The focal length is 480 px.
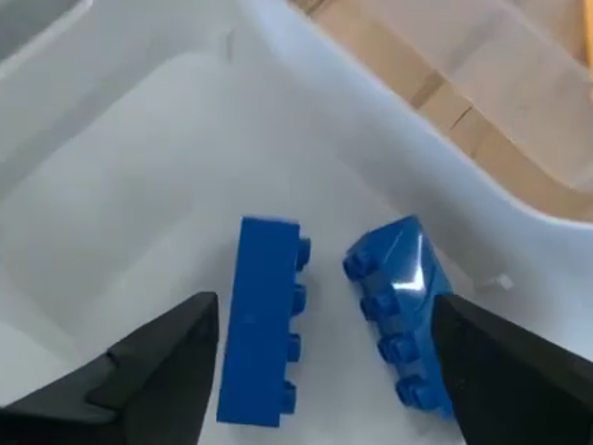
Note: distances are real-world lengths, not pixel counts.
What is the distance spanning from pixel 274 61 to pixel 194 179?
56 mm

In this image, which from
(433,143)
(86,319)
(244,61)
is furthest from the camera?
(244,61)

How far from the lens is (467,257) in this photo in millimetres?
185

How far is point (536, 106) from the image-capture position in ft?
0.617

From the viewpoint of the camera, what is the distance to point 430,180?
6.56 inches

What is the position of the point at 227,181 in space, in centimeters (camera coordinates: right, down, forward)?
(-2.8, -1.6, 19.4)

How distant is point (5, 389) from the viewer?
11.4 cm

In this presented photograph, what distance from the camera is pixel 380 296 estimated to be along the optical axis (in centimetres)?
15.9

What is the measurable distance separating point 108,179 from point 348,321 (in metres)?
0.111

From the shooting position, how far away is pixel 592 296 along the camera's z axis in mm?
139

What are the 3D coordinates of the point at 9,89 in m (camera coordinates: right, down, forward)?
(-0.096, -0.044, 0.157)

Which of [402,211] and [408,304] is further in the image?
[402,211]

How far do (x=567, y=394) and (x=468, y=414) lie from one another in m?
0.029

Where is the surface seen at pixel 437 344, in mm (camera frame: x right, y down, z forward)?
(31, 26, 103)

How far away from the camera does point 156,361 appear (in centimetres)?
7.1

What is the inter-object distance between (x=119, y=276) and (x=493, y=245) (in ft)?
0.452

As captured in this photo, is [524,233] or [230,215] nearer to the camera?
[524,233]

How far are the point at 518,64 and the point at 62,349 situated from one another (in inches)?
7.83

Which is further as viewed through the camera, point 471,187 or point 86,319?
point 86,319

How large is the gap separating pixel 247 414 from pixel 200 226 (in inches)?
3.02

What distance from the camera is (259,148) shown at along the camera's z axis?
0.199 m

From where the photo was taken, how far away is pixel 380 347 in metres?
0.173

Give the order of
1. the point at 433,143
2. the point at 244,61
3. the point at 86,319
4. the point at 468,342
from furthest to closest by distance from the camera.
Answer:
the point at 244,61, the point at 86,319, the point at 433,143, the point at 468,342
